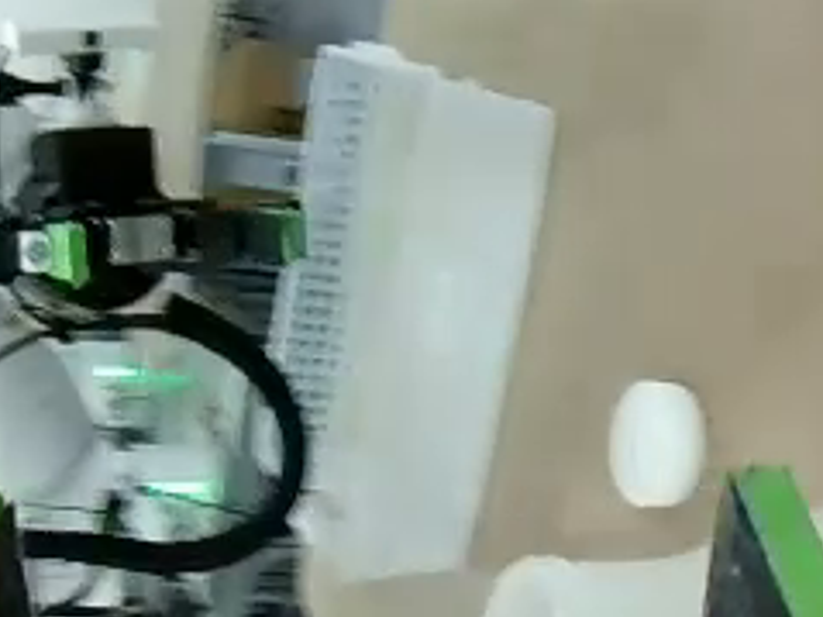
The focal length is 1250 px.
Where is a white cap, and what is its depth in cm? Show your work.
Position in the image: (662, 415)
Endpoints: (657, 380), (657, 504)
Apparent size = 504 − 380 = 124 px
Actual size ≈ 5.3 cm
Depth = focal length × actual size / apparent size = 1250 × 5.3 / 124 = 53.4 cm
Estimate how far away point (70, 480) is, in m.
0.76
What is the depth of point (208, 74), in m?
1.66
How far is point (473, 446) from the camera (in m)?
0.67
